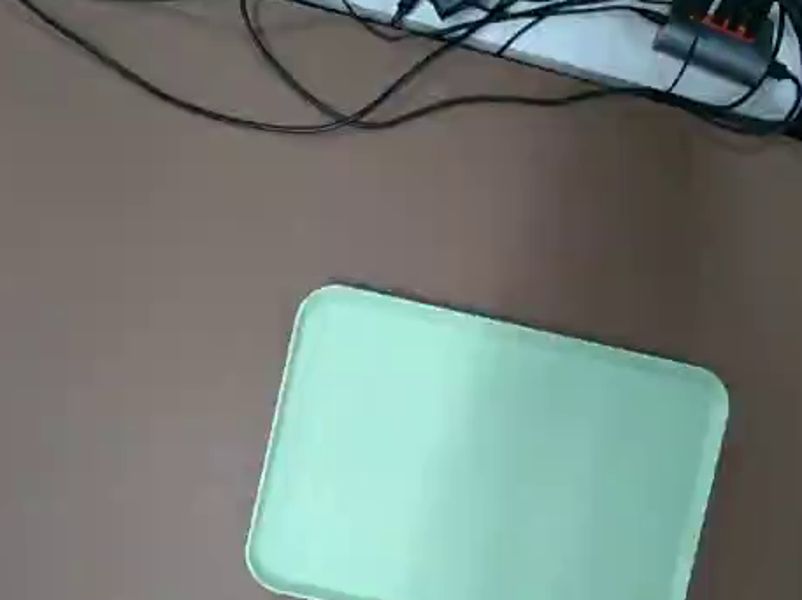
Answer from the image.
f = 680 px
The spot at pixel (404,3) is 0.0 centimetres above the table.
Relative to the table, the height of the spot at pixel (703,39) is 1.7 centimetres.
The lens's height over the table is 59.6 centimetres.
